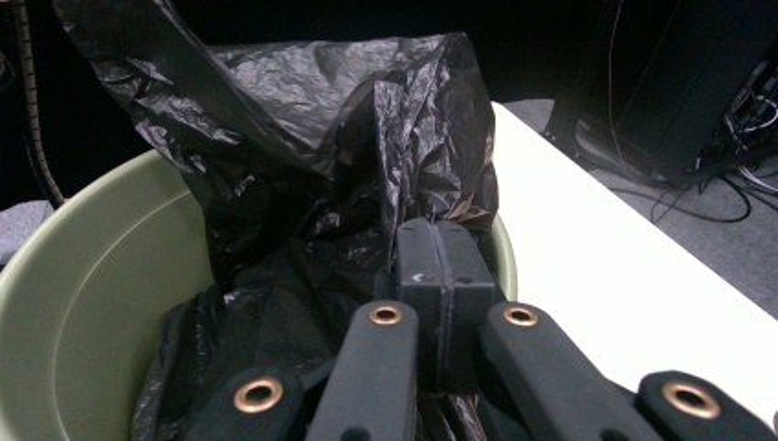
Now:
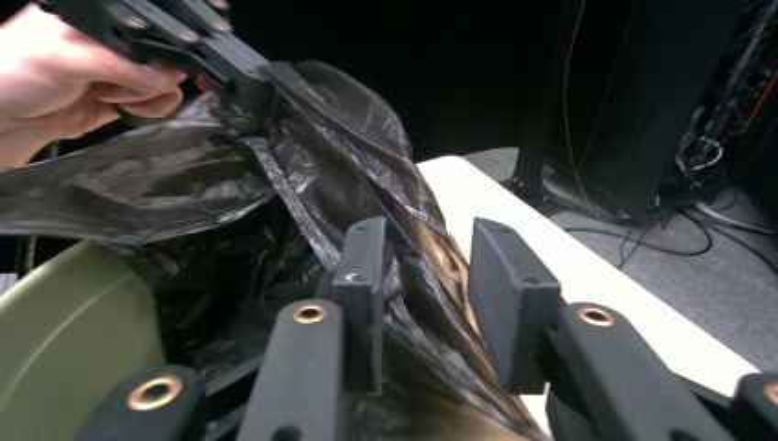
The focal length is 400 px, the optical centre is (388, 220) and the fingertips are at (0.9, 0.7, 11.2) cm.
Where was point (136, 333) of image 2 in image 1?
[186, 250]
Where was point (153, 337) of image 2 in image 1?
[202, 256]
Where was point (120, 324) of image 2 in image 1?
[171, 240]
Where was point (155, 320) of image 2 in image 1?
[204, 241]
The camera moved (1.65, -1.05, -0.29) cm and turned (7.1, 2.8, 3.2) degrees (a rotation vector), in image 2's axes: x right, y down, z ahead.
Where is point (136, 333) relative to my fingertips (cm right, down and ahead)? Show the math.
In image 1: (186, 250)
Lens distortion: small
Corrected for the turn = (186, 250) rotated by (-7.1, -2.8, -3.2) degrees = (160, 314)
Shift in x = 160 − 136 = 24 px
Pixels from centre = 160 − 388 = -228 px
Depth = (focal length × move right − pixels from centre × move ahead) / shift = (400 × 1.65 − (-228) × (-0.29)) / 24 = (660 − 66.12) / 24 = 593.88 / 24 = 24.7 cm
Right of the camera ≈ -15.7 cm
Down from the camera ≈ 7.1 cm
From the fingertips = (right, down, depth) − fingertips = (-15.7, 7.1, 24.7) − (0.9, 0.7, 11.2) = (-16.6, 6.4, 13.5) cm
Between the fingers? no
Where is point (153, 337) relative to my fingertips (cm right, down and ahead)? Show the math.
In image 1: (202, 256)
Lens distortion: small
Corrected for the turn = (202, 256) rotated by (-7.1, -2.8, -3.2) degrees = (177, 320)
Shift in x = 177 − 153 = 24 px
Pixels from centre = 177 − 388 = -211 px
Depth = (focal length × move right − pixels from centre × move ahead) / shift = (400 × 1.65 − (-211) × (-0.29)) / 24 = (660 − 61.19) / 24 = 598.81 / 24 = 25.0 cm
Right of the camera = (x − centre x) × depth / focal length = (153 − 388) × 25.0 / 400 = -14.7 cm
Down from the camera = (y − centre y) × depth / focal length = (337 − 220) × 25.0 / 400 = 7.3 cm
From the fingertips = (right, down, depth) − fingertips = (-14.7, 7.3, 25.0) − (0.9, 0.7, 11.2) = (-15.6, 6.6, 13.8) cm
Between the fingers? no
